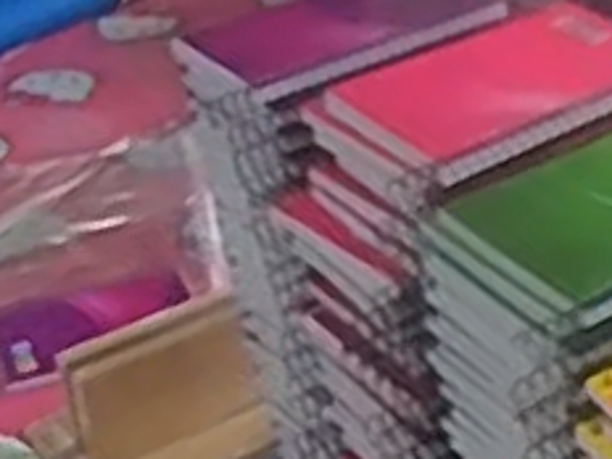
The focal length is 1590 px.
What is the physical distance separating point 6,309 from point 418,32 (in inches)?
17.96

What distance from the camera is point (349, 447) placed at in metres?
0.741

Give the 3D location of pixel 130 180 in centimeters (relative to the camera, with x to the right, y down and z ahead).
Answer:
(-13.3, -3.7, 120.0)

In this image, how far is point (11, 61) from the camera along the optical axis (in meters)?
1.422

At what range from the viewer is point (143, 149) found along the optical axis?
1.223m

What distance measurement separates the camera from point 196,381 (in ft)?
2.987

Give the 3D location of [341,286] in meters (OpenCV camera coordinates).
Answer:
(0.015, 0.024, 0.682)

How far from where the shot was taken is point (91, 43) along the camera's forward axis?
148.1 centimetres

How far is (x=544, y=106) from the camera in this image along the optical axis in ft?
2.074

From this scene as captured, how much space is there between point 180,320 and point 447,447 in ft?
0.999

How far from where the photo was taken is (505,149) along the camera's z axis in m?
0.608

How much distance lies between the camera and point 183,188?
1.185 meters

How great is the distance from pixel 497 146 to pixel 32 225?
0.616 m

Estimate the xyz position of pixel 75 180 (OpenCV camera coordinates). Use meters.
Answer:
(-0.176, -0.037, 1.210)

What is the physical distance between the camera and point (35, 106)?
4.395ft

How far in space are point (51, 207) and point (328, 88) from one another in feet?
1.809
